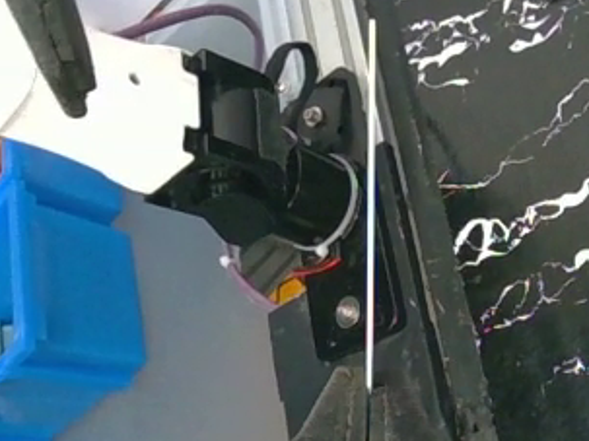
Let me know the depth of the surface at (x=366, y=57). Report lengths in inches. about 23.1 in
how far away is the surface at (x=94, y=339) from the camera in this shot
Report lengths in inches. about 26.1 in
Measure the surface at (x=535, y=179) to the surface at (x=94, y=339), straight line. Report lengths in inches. about 14.6 in
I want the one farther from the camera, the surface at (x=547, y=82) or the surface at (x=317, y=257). the surface at (x=317, y=257)
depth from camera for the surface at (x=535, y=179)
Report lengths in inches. about 17.9 in
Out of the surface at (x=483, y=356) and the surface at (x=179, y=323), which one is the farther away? the surface at (x=179, y=323)
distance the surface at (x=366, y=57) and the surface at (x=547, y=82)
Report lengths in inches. about 6.1 in
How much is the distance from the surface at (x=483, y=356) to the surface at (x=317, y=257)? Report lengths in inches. about 5.9 in
